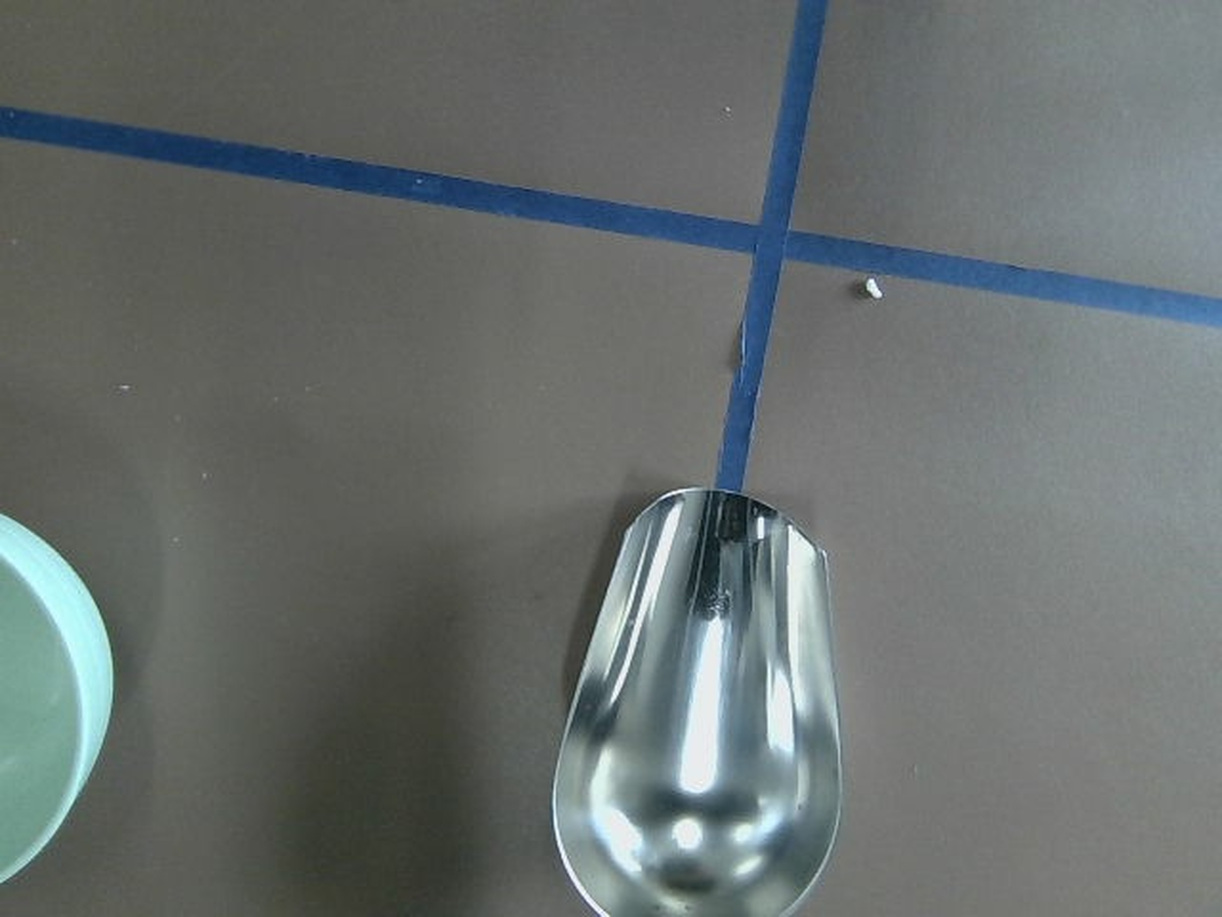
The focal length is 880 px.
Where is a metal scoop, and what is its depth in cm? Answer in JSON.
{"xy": [703, 726], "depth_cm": 30.2}
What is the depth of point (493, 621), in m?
0.321
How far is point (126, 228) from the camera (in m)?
0.298
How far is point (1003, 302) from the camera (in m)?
0.313
